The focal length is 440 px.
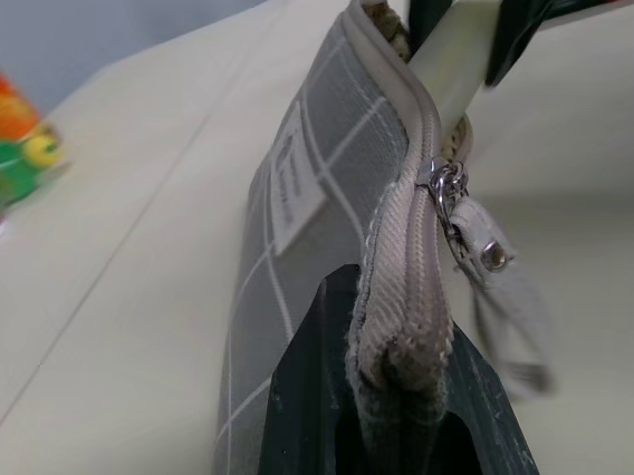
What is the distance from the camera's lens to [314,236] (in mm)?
127

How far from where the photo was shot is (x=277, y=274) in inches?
5.70

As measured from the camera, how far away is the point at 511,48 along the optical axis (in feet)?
0.417

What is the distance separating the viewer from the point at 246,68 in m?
0.457

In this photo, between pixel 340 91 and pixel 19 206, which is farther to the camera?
pixel 19 206

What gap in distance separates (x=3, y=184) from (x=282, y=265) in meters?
0.404

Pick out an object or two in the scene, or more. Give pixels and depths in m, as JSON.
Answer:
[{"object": "grid pouch", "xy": [305, 241], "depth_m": 0.131}]

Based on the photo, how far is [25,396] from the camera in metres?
0.228

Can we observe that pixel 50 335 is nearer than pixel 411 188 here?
No

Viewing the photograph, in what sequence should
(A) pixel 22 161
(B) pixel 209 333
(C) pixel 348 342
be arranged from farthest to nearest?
(A) pixel 22 161
(B) pixel 209 333
(C) pixel 348 342

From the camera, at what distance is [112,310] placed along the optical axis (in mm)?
248

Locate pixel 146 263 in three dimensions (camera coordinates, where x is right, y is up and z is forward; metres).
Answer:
(-0.103, -0.016, 0.268)

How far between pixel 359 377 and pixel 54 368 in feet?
0.761

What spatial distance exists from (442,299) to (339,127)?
0.077m

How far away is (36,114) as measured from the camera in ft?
1.625

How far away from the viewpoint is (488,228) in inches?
3.27

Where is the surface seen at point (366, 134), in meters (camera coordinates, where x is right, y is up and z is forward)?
(0.013, 0.027, 0.114)
